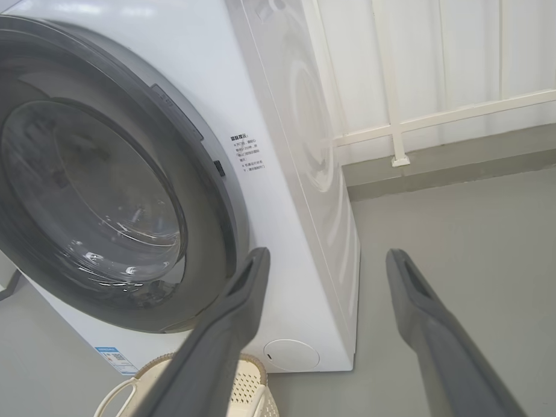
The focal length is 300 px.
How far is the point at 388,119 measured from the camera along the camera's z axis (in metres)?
1.239

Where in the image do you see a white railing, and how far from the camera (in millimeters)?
[476, 106], 1086 millimeters

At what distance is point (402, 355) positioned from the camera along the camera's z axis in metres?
0.564

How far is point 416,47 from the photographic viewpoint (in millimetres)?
1105

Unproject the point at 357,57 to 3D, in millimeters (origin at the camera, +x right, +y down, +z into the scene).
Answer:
(311, -590, 1179)

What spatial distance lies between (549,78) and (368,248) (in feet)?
3.089

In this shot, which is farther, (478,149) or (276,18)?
(478,149)

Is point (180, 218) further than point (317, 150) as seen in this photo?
No

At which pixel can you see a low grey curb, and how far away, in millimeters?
(506,155), 1003 millimeters

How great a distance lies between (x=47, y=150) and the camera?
505mm

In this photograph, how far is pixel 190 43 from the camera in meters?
0.341

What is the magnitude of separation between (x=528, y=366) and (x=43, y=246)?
0.905 metres

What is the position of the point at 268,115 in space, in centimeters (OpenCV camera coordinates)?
(-1.0, -11.2, 37.5)

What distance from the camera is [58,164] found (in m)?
0.521

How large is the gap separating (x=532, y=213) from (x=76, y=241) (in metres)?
1.156

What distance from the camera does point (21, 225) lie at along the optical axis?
0.575 meters

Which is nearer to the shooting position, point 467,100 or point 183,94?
point 183,94

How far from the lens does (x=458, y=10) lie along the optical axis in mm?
1012

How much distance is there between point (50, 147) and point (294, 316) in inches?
18.31
